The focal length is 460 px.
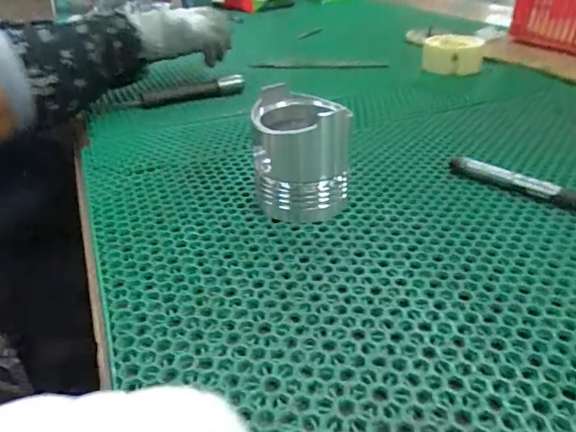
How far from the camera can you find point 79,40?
0.516m

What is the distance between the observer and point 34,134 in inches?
22.09

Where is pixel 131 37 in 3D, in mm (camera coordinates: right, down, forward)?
(-200, -228, 582)

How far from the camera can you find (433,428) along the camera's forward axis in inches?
9.19

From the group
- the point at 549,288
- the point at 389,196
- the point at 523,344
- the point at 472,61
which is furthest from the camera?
the point at 472,61

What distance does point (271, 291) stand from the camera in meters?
0.322

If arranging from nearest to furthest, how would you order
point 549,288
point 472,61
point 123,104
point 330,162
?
point 549,288 → point 330,162 → point 123,104 → point 472,61

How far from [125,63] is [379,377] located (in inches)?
21.33

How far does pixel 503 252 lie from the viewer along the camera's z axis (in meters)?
0.351

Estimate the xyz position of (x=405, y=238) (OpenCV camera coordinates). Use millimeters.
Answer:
(96, 18, 372)

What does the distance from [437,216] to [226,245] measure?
0.600 feet

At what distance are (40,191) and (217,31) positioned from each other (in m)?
0.326

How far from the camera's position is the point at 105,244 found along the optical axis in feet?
1.209

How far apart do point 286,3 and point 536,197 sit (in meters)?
1.211

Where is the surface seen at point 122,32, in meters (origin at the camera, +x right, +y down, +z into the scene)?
(-0.208, -0.231, 0.574)

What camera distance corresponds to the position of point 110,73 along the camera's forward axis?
630 millimetres

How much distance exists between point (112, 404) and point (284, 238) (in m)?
0.252

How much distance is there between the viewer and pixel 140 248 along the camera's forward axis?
0.366 meters

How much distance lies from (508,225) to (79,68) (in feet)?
1.640

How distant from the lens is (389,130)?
55.0 cm

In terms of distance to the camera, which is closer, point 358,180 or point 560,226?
point 560,226

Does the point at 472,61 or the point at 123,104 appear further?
the point at 472,61

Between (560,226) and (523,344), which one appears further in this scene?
(560,226)
